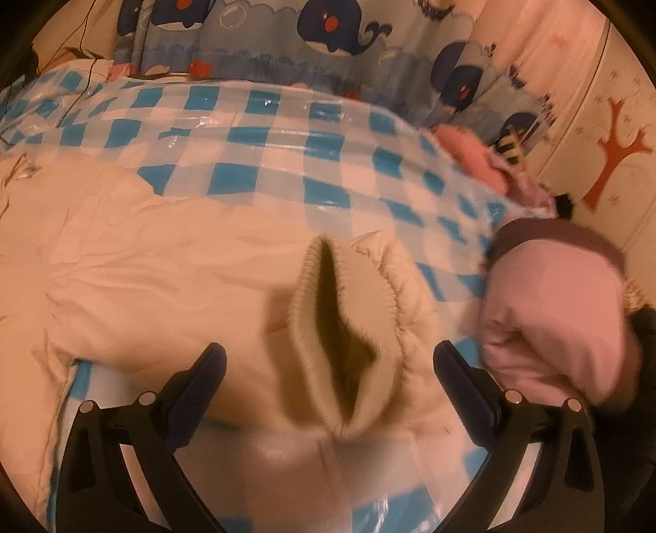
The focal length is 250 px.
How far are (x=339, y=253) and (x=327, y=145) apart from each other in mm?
308

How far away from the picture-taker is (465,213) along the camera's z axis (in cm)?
42.9

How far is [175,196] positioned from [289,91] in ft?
1.020

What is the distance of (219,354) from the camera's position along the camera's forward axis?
98mm

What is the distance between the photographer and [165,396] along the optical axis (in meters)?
0.066

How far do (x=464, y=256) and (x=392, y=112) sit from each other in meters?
0.552

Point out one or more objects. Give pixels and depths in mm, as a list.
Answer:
- bed (262,135): 323 mm

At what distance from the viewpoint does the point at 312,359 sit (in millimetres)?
100

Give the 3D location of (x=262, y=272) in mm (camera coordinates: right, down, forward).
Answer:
(-47, -2, 172)

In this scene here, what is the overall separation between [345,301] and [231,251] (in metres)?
0.111

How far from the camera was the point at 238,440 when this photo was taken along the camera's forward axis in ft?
0.361

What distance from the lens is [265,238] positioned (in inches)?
7.96

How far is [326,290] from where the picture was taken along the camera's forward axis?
0.112m

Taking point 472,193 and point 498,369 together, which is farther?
point 472,193

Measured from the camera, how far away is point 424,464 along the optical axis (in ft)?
0.420

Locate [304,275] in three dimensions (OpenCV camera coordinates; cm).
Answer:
(-1.1, 0.0, 10.8)

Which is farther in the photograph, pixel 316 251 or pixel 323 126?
pixel 323 126

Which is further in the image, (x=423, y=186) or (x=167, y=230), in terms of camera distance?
(x=423, y=186)
